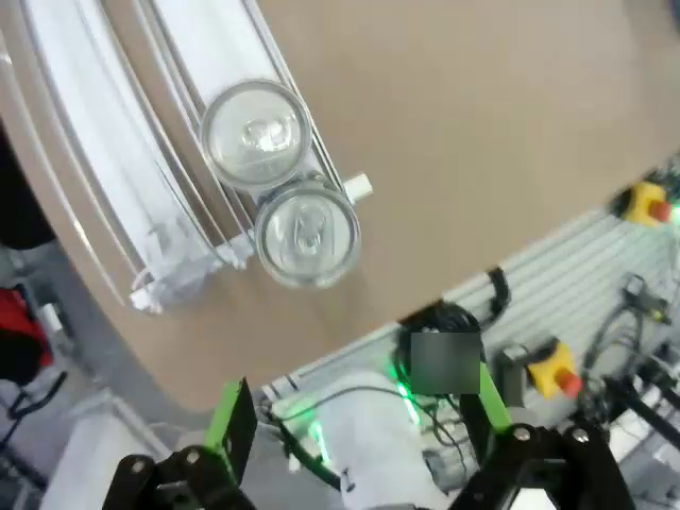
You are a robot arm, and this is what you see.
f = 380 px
- the spot at pixel (x=31, y=140) z-depth: 25.5 cm
- the spot at pixel (x=194, y=234) camera range: 31.9 cm
- the spot at pixel (x=326, y=244) distance from lens: 19.9 cm
- measured depth of the spot at pixel (x=95, y=471): 105.7 cm
- estimated depth of the spot at pixel (x=581, y=155): 37.1 cm
- the spot at pixel (x=395, y=61) distance from viewpoint: 30.4 cm
- direct distance the spot at pixel (x=581, y=155)–the spot at pixel (x=53, y=405): 199.0 cm
- lens-to-spot at pixel (x=53, y=405) distance: 130.7 cm
